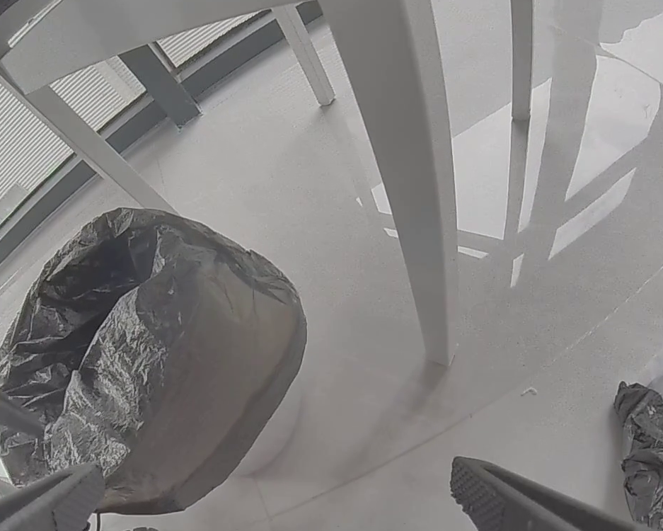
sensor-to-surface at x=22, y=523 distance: 4.4 cm
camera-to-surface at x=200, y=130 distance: 75.6 cm
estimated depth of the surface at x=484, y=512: 7.7 cm
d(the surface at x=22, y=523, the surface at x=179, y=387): 14.1 cm
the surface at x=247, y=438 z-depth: 23.3 cm
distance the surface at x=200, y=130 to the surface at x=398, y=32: 76.9 cm
